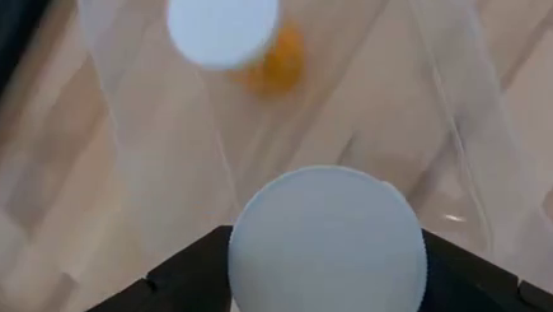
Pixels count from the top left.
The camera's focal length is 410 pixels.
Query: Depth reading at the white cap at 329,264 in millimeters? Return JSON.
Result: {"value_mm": 86}
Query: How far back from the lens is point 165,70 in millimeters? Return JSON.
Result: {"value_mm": 235}
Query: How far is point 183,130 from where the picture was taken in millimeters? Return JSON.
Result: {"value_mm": 230}
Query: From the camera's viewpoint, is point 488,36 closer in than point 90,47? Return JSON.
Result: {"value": true}
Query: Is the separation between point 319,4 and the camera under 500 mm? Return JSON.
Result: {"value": true}
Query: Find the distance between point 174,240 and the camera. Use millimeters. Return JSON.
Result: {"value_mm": 228}
